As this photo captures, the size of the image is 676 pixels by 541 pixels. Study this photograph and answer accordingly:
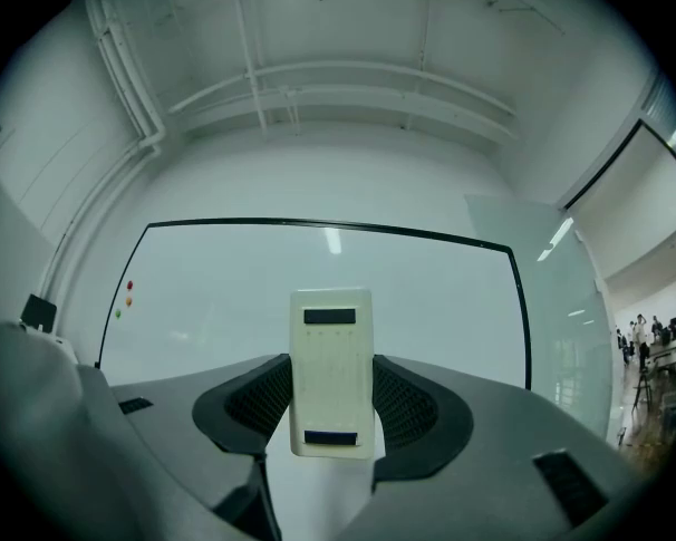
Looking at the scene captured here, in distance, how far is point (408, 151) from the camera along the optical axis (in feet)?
3.96

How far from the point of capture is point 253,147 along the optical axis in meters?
1.18

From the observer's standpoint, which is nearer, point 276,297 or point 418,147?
point 276,297

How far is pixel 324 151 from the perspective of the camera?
1140mm

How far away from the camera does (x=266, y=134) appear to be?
1.18 meters

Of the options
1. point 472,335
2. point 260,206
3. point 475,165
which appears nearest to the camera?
point 472,335

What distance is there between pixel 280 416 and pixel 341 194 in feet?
3.25

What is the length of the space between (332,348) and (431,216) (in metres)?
0.98

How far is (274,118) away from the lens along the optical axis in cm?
140.3

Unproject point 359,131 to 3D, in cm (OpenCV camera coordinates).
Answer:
(20.8, -133.3, 133.1)

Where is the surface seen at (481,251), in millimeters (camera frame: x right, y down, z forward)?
(327, -43, 316)

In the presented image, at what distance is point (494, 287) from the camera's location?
0.917ft

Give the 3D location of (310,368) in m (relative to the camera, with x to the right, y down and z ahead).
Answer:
(-0.016, 0.057, 0.089)

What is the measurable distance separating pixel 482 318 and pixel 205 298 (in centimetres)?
56.2

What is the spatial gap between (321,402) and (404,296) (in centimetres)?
24.2

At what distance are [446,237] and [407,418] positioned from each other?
14.87 inches

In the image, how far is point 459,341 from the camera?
0.24 meters

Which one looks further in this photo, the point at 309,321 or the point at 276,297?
the point at 276,297

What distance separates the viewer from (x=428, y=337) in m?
0.25

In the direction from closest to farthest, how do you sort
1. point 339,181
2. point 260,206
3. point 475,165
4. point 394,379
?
1. point 394,379
2. point 260,206
3. point 339,181
4. point 475,165

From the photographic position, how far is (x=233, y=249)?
35.2 cm

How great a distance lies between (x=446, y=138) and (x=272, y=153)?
183.8 centimetres
